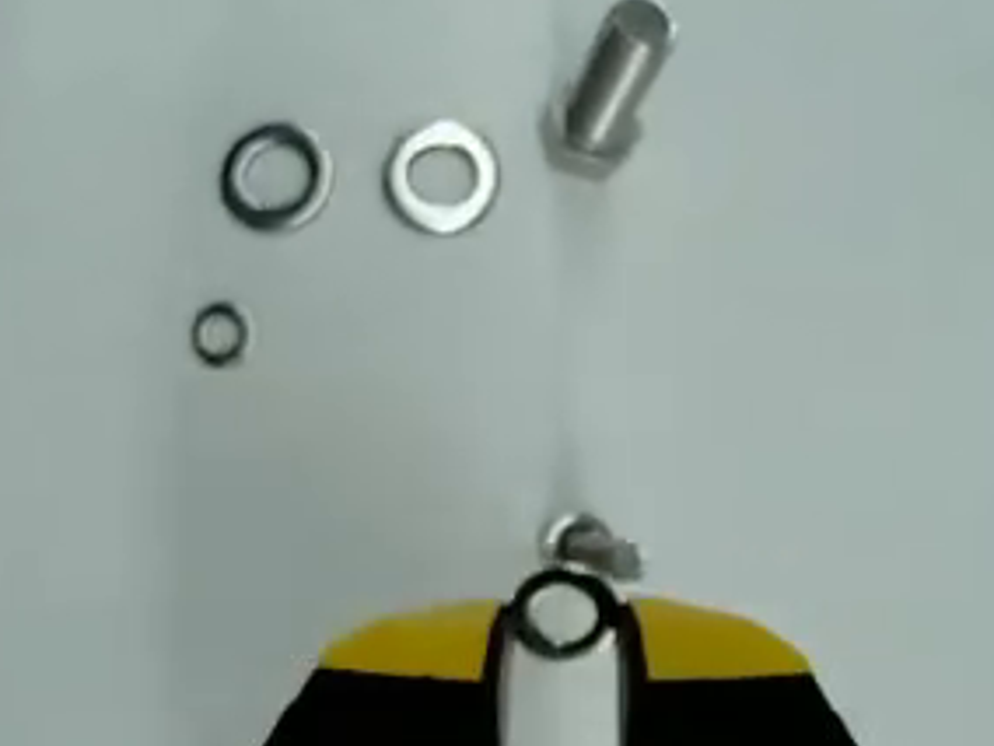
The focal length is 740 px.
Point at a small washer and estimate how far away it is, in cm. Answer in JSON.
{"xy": [449, 138], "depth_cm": 23.0}
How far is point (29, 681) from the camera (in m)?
0.161
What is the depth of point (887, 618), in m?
0.212
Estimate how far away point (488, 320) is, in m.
0.218
